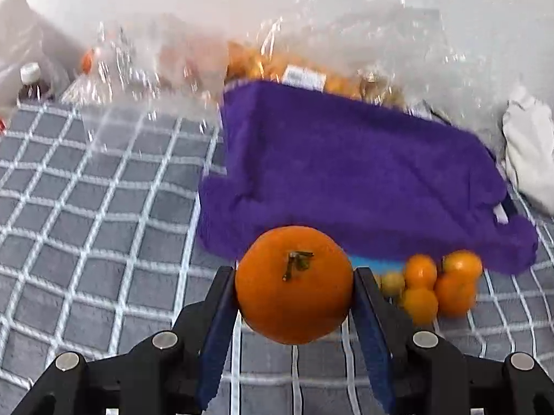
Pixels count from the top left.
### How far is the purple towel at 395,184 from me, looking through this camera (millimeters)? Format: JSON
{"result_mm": 366}

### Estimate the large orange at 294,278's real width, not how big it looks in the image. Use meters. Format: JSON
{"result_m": 0.037}

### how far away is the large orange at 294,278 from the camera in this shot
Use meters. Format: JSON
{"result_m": 0.099}

